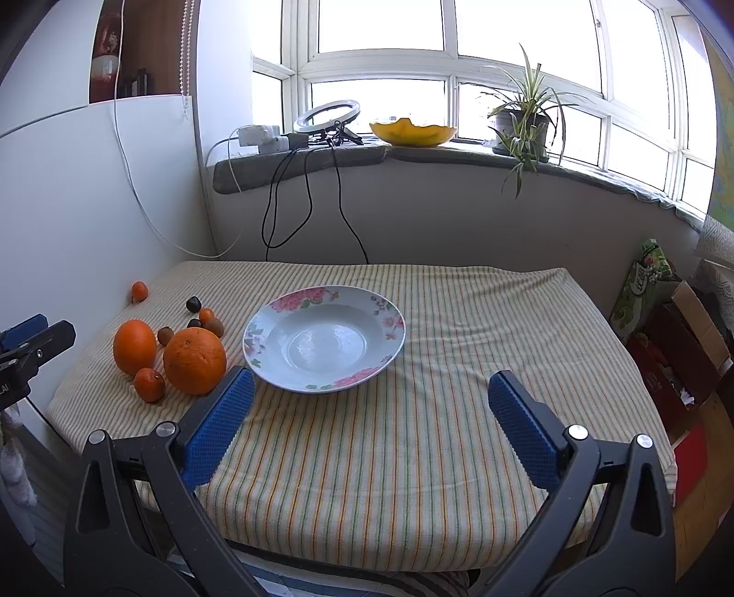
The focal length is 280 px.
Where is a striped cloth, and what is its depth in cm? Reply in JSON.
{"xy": [398, 471], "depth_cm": 19.0}
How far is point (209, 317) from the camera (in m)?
0.35
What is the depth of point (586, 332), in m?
0.30
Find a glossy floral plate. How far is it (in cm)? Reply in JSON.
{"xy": [322, 339], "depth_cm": 32.7}
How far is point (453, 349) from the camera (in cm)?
31.1
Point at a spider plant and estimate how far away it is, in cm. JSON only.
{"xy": [531, 127], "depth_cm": 38.5}
